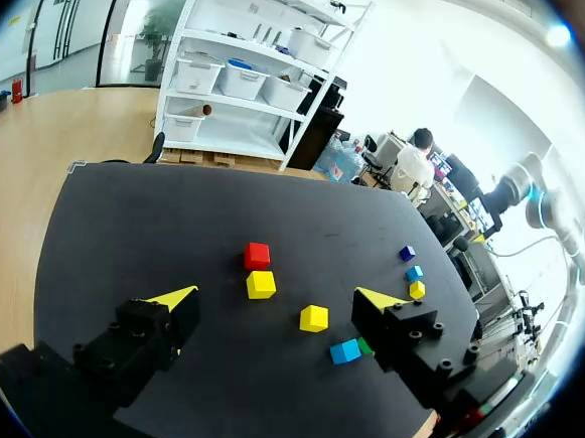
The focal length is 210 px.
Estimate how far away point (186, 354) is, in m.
0.19
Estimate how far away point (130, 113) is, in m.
1.71
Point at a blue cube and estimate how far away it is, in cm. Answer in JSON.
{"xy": [347, 351], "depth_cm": 23.8}
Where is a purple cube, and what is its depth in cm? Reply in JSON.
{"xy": [408, 253], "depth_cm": 48.6}
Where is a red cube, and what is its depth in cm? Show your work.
Pixel: (258, 253)
Edges: (244, 256), (269, 256)
Apparent size = 269 - 244 = 25 px
Physical size ~ 3.6 cm
Distance from the camera = focal length * physical size / apparent size = 210 * 3.6 / 25 = 30.2 cm
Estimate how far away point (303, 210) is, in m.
0.46
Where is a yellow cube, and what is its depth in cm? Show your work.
Pixel: (260, 283)
Edges: (247, 284), (274, 284)
Apparent size = 274 - 247 = 27 px
Physical size ~ 3.7 cm
Distance from the camera = focal length * physical size / apparent size = 210 * 3.7 / 27 = 28.8 cm
